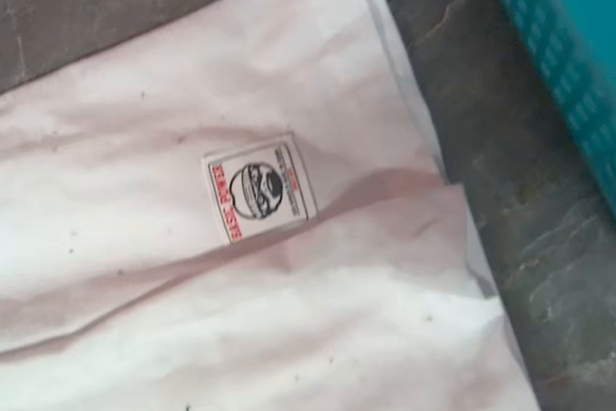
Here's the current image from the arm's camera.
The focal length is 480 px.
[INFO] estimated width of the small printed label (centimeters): 4
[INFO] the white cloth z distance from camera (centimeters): 22
